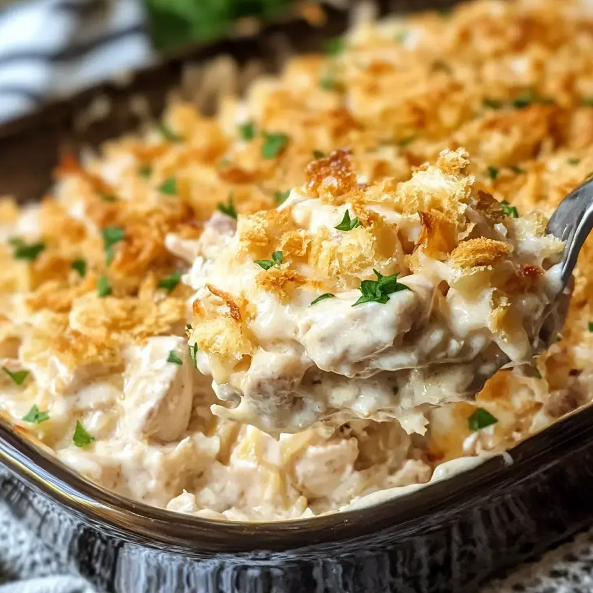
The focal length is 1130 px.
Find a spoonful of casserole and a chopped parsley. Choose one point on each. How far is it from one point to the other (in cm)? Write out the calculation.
Spoonful of casserole: at (370, 297), depth: about 23.3 cm
Chopped parsley: at (379, 289), depth: about 23.3 cm
Offset in the image plane: about 0.3 cm
Depth offset = 23.3 - 23.3 = 0.0 cm
Distance = sqrt(offset in the image plane^2 + depth offset^2) = sqrt(0.3^2 + 0.0^2) = 0.3 cm
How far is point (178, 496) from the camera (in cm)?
27.1
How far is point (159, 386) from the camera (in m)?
0.27
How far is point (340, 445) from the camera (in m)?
0.27
